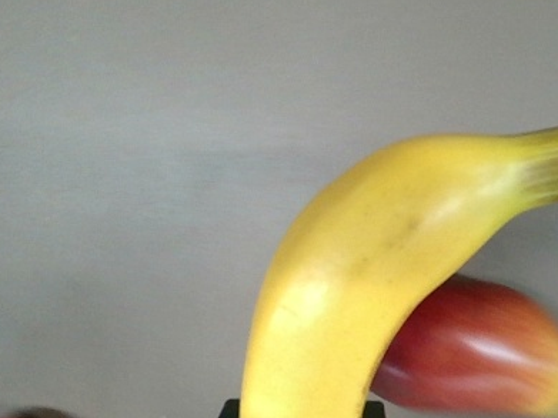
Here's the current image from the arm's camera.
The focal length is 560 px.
Am I right that the surface at (x=535, y=63) is closer to the camera than the surface at (x=427, y=171), or not?
=> No.
What's the distance to the surface at (x=320, y=164) from the camera position? No need to be exact.
=> That's 29 centimeters.
Tell me the distance from the viewpoint to the surface at (x=149, y=129). No need to be exact.
=> 31 centimeters or so.
Looking at this photo, what's the depth of the surface at (x=358, y=350)? No need to be exact.
=> I'd say 13 centimeters.
Tell me if the surface at (x=224, y=307) is beyond 40 centimeters from the camera.
=> No.
Compute the depth of the surface at (x=300, y=50) in camera coordinates. No need to be exact.
=> 29 centimeters from the camera.
